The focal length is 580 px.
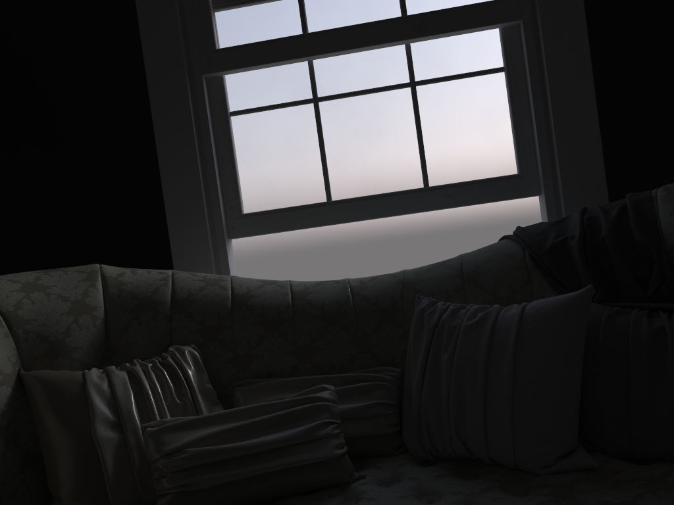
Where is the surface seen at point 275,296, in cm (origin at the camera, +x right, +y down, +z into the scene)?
(-21, 11, 203)

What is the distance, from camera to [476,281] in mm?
1913

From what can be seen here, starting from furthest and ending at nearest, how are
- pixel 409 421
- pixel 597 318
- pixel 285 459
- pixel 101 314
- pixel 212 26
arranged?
pixel 212 26 > pixel 101 314 > pixel 409 421 > pixel 597 318 > pixel 285 459

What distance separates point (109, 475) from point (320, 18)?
195 cm

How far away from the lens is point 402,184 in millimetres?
2543

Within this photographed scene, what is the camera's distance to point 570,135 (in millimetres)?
2359

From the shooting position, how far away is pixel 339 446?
1546mm

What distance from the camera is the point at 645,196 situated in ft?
5.91

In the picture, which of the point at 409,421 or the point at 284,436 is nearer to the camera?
the point at 284,436

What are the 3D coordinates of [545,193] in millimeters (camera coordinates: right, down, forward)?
(862, -291, 2406)

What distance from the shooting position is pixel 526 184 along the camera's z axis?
2.46 m

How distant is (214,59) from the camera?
252 centimetres

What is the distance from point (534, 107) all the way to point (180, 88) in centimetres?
149

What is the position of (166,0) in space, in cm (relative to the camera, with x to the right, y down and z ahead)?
(-73, -113, 251)

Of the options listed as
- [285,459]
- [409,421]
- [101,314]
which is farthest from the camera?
[101,314]

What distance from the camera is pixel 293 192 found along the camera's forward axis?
2.59m

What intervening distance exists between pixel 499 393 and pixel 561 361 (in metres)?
0.17

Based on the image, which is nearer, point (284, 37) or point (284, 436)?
point (284, 436)

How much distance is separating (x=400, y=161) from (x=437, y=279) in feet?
2.48

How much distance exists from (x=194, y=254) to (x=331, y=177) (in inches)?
27.1

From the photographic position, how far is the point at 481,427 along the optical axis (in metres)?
1.49

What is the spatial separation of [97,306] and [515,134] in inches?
69.8

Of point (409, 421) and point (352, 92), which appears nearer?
point (409, 421)
